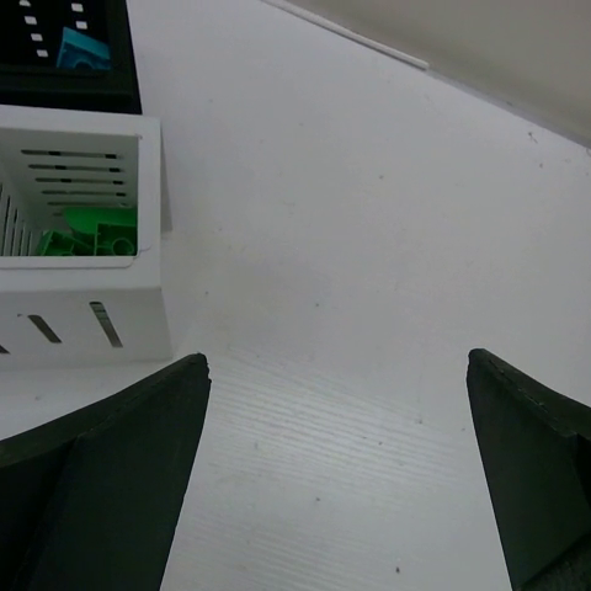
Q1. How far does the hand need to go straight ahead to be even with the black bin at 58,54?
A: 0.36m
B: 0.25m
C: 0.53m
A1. B

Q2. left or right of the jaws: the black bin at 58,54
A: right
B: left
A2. B

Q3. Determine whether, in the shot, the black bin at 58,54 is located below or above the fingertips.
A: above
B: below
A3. A

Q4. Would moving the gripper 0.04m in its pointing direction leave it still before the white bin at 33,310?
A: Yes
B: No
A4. A

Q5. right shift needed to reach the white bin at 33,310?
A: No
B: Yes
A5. A

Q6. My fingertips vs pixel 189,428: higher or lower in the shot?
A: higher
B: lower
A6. A

